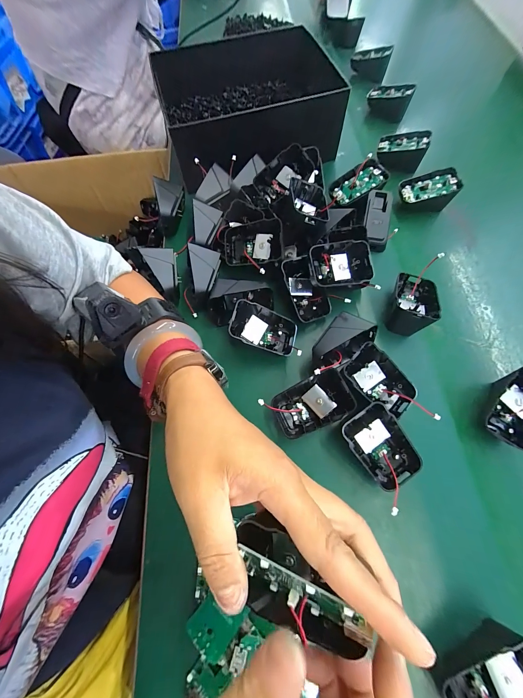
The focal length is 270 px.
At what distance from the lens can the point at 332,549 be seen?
0.365 feet

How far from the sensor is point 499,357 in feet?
0.970

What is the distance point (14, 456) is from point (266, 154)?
391 mm

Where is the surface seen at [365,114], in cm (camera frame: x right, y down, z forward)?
(17.9, -40.6, 46.4)

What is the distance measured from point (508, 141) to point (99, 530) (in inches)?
37.12

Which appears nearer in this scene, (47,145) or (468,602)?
(468,602)

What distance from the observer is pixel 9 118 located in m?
0.731

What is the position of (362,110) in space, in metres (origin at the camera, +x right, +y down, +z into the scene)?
(0.177, -0.416, 0.468)

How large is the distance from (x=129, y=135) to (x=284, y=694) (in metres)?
0.925

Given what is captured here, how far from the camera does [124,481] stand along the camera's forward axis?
0.788ft

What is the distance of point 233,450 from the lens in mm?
137

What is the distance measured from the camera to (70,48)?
53.6 cm

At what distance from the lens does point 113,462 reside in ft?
0.732

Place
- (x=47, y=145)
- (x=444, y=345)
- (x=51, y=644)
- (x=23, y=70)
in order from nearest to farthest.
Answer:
(x=51, y=644), (x=444, y=345), (x=23, y=70), (x=47, y=145)

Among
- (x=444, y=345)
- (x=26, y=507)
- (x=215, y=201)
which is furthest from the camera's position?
(x=215, y=201)

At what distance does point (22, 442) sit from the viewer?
0.148 metres

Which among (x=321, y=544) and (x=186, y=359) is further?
(x=186, y=359)

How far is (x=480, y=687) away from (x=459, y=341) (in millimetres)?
276

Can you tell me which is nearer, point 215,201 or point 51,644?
point 51,644

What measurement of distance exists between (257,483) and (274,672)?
0.227 feet

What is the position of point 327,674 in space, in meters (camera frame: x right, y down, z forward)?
(0.033, 0.162, 0.133)

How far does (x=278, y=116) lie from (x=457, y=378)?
380 millimetres

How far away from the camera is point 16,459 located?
146 millimetres
